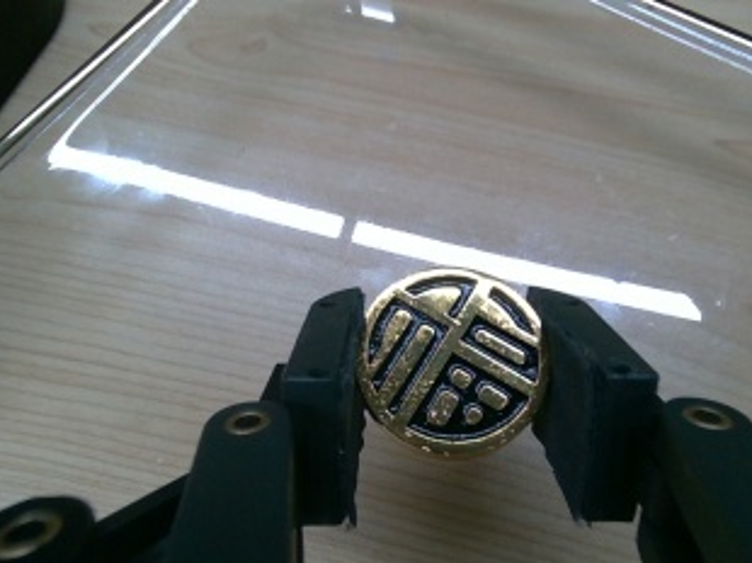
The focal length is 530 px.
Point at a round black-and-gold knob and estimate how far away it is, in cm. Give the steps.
Pixel: (452, 367)
Edges: (452, 270), (452, 455)
Apparent size = 455 − 270 = 185 px
Physical size ≈ 2.9 cm
Distance = focal length × physical size ÷ apparent size = 530 × 2.9 ÷ 185 = 8.3 cm
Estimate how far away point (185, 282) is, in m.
0.150
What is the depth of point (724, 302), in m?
0.146
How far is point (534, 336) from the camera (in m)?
0.084
